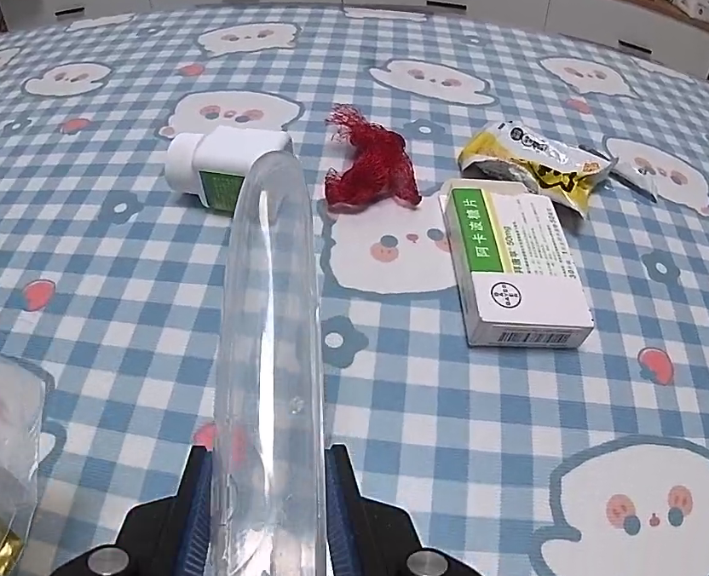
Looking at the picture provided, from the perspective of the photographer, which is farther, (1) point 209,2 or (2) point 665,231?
(1) point 209,2

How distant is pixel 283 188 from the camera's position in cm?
15.9

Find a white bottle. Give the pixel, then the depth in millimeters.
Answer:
[213, 163], 273 millimeters

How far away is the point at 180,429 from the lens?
21.1cm

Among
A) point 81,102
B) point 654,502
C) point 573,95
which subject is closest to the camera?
point 654,502

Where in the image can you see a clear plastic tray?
(270, 461)

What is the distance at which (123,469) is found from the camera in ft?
0.645

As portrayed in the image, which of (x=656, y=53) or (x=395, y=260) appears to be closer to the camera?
(x=395, y=260)

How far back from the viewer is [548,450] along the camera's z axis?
21.5 cm

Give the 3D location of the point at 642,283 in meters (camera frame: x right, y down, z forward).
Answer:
(0.175, -0.006, 0.284)

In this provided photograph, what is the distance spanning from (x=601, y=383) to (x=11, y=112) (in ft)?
1.660

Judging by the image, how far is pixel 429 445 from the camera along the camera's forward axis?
214mm

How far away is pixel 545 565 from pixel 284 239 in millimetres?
162

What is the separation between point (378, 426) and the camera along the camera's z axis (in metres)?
0.219

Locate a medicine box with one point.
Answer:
(520, 269)

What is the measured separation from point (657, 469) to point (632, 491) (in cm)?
1.9

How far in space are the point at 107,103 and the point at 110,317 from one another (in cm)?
23.7

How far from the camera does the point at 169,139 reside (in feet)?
1.150

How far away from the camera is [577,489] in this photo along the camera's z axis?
203mm

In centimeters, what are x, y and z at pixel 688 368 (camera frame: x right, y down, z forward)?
(18.8, 3.9, 24.7)
